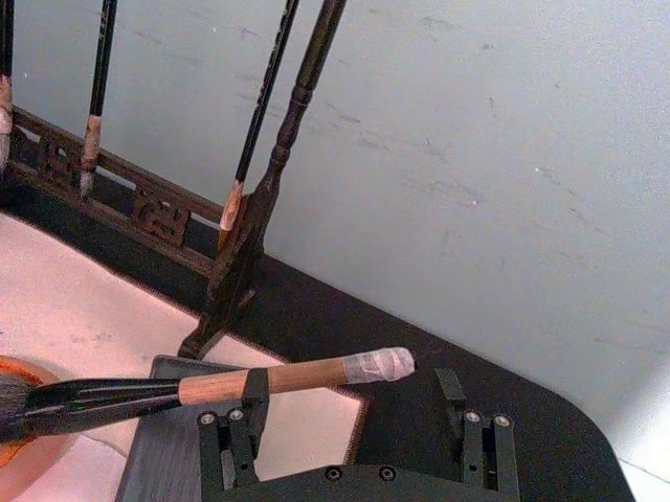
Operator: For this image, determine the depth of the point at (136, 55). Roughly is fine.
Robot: 46 cm
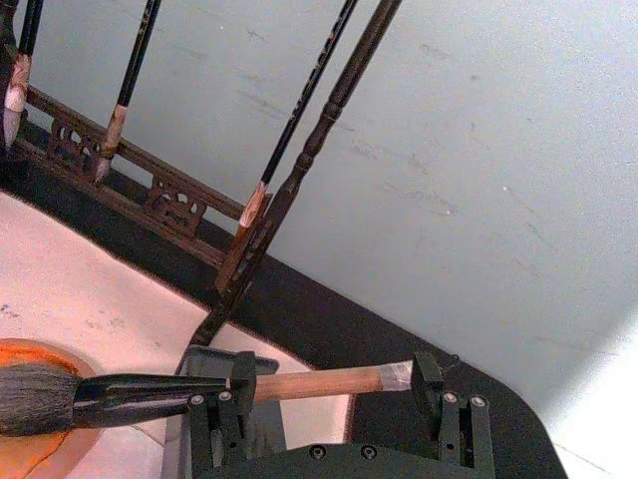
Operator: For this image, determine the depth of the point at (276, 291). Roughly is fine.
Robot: 44 cm
